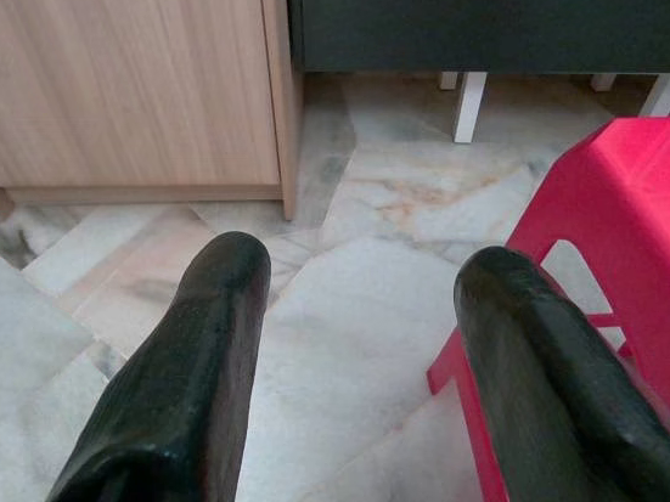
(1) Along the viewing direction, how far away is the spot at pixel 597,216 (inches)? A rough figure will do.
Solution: 14 inches.
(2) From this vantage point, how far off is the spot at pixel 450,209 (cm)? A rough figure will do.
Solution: 97 centimetres.
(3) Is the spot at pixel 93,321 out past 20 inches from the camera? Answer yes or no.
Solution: Yes.
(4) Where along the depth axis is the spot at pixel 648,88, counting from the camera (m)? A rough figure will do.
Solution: 1.28 metres.
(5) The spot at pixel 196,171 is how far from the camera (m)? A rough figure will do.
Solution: 0.85 metres.
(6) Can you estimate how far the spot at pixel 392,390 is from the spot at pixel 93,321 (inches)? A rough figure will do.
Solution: 19 inches.
